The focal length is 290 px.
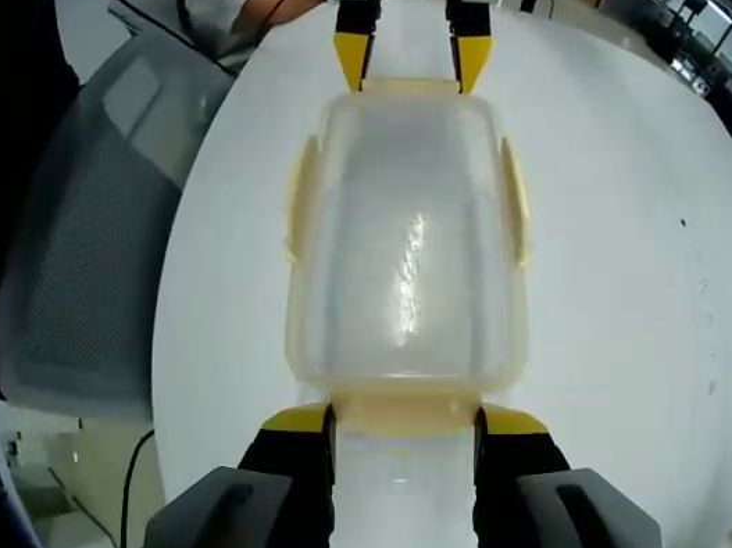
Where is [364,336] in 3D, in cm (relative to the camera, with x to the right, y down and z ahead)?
(-0.1, 3.7, 17.4)

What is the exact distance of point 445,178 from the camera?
8.12 inches

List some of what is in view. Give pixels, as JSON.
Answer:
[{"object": "grey mesh chair", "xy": [96, 218]}]

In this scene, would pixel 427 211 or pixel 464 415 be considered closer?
pixel 464 415

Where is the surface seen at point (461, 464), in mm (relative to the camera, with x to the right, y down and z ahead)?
(64, 136, 170)

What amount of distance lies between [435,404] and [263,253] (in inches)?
7.16

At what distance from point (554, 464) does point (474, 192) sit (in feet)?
0.61

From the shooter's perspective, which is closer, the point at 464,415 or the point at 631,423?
the point at 464,415

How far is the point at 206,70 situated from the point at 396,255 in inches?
15.52

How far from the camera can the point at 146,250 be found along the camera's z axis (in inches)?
11.32

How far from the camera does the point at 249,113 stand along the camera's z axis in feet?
0.96

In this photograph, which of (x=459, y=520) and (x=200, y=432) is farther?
(x=200, y=432)

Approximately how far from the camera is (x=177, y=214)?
0.26m

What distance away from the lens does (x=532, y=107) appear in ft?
0.84

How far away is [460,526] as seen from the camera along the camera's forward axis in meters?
0.15

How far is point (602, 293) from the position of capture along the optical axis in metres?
0.19

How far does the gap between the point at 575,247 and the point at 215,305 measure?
31.0 centimetres

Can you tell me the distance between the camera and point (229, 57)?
43.6 centimetres
